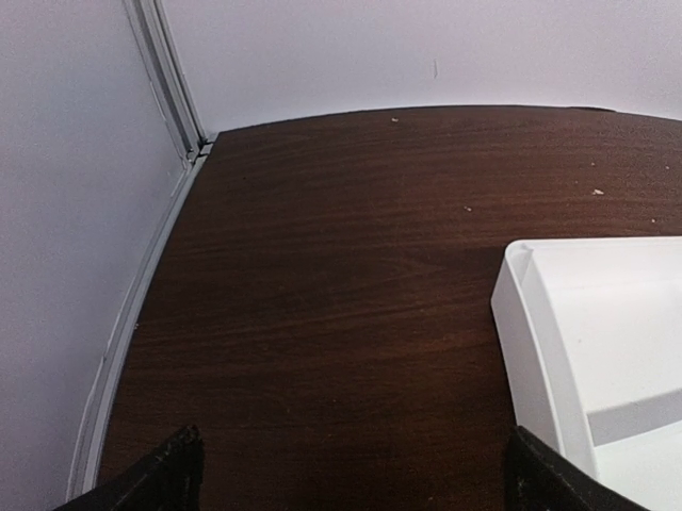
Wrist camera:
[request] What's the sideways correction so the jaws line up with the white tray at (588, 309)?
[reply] right by 13.7 cm
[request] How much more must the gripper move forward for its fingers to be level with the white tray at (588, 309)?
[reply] 8.9 cm
